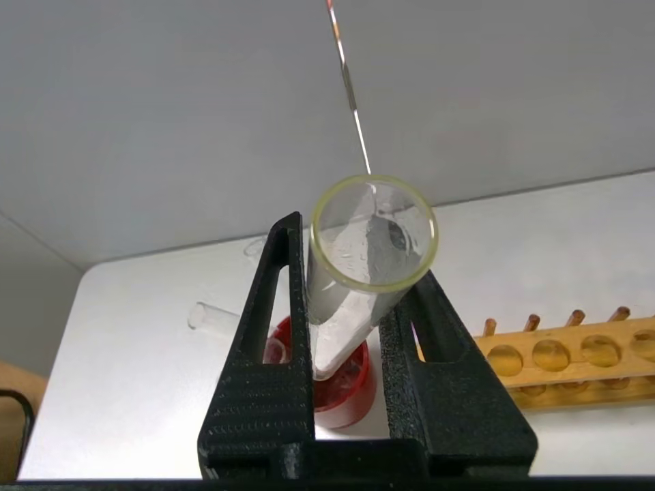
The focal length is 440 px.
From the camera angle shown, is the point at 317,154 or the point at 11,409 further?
the point at 11,409

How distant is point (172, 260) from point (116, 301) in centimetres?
8.4

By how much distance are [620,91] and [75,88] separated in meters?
0.450

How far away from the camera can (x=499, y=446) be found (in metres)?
0.068

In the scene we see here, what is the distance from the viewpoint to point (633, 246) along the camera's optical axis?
0.418 m

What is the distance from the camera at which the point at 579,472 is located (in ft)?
1.097

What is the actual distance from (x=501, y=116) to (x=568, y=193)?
133 mm

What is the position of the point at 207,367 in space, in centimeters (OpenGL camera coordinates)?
(-12.5, -12.7, -45.0)

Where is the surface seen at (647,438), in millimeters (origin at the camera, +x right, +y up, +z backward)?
(235, -142, -337)

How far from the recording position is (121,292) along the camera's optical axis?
53.5 centimetres

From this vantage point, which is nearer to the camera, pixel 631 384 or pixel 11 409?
pixel 631 384

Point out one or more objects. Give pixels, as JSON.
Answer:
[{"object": "clear glass tube", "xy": [356, 272]}]

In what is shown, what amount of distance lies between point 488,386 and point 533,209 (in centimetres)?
43.2

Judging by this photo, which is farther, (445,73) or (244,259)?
(244,259)

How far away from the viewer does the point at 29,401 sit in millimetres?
1408

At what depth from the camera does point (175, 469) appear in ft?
1.315

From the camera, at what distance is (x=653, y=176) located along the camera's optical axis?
17.78 inches

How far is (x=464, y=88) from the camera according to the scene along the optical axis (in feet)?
1.200
